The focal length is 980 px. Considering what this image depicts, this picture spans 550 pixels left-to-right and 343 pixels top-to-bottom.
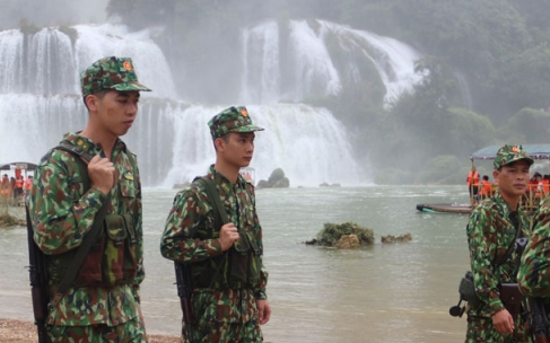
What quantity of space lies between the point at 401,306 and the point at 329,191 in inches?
1714

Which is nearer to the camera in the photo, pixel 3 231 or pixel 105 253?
pixel 105 253

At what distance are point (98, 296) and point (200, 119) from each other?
54.9m

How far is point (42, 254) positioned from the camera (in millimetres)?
3793

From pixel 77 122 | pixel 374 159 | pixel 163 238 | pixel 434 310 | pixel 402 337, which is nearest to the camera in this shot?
pixel 163 238

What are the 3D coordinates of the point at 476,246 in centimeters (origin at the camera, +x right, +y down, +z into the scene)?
(106, 40, 522)

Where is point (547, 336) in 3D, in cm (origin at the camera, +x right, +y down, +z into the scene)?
(97, 59, 349)

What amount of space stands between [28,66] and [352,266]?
156ft

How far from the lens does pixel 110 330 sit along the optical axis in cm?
382

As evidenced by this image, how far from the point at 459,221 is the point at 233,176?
89.8 feet

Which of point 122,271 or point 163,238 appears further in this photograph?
point 163,238

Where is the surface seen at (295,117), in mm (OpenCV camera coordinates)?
(1334, -3541, 65376)

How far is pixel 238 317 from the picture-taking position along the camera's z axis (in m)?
4.78

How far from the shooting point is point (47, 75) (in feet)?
204

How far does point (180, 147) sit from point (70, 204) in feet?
180

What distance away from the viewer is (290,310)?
41.8 feet

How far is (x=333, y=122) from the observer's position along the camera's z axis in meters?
68.5

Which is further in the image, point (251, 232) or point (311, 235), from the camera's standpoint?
point (311, 235)

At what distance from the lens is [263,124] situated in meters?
61.4

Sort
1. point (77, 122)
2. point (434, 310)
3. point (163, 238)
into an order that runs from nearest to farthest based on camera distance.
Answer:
point (163, 238) → point (434, 310) → point (77, 122)

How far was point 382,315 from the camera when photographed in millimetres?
12240

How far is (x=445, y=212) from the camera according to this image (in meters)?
35.4

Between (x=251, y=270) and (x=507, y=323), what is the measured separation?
1.28 meters
